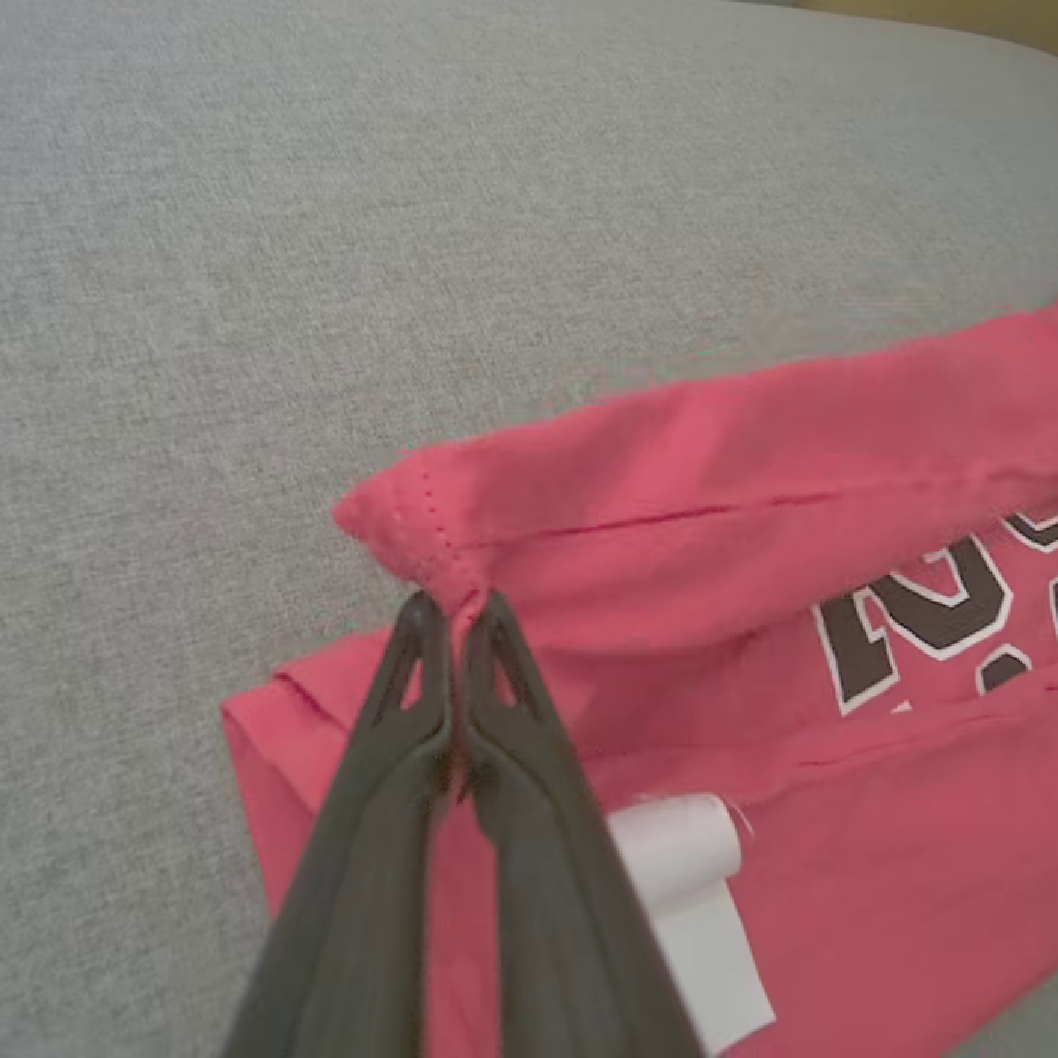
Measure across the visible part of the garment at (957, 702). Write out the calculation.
Actual size ~ 16.9 cm
Endpoints: (865, 357), (1033, 982)
Apparent size = sqrt((1033 - 865)**2 + (982 - 357)**2) = 647 px
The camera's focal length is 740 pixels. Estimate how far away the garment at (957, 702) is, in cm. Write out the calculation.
Distance = focal length * actual size / apparent size = 740 * 16.9 / 647 = 19.3 cm
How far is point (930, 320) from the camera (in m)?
0.266
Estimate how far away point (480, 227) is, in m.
0.225
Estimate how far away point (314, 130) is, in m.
0.227
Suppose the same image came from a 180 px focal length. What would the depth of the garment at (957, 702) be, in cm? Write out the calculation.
Distance = focal length * actual size / apparent size = 180 * 16.9 / 647 = 4.7 cm
